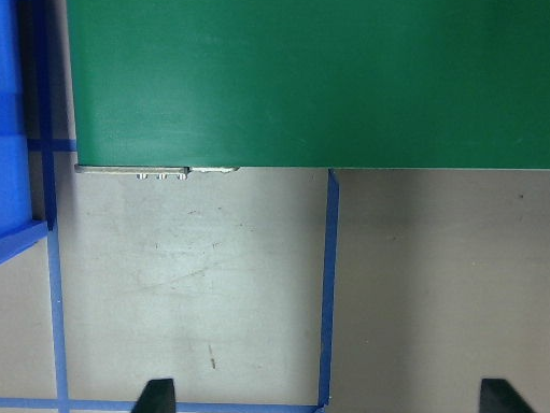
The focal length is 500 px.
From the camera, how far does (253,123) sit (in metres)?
0.344

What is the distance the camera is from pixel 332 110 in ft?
1.117

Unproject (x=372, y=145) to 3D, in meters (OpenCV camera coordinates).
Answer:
(0.068, -0.042, 0.343)

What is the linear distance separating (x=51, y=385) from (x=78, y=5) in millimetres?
333

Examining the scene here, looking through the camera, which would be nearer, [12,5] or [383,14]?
[383,14]

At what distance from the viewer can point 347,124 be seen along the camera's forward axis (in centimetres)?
34.2

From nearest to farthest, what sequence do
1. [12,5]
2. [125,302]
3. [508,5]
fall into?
[508,5]
[12,5]
[125,302]

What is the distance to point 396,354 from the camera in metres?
0.450

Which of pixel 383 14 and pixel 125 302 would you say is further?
pixel 125 302

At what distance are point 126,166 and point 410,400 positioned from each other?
0.327 metres

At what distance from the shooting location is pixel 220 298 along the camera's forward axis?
0.445 meters

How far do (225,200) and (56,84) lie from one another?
0.543ft

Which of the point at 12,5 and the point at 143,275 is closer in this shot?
the point at 12,5

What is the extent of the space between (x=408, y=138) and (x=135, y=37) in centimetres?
19.6

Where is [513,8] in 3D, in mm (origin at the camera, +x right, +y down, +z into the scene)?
(158, -132, 326)

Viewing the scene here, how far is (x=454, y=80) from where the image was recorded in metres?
0.335

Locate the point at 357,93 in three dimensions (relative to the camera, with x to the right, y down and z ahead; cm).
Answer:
(5.6, -7.7, 33.8)

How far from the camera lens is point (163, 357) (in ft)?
1.499

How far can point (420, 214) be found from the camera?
0.425m

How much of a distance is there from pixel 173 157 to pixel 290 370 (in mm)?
228

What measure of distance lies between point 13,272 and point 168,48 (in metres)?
0.251

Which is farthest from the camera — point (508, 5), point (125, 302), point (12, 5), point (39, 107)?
point (125, 302)

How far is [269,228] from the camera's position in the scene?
43.1cm
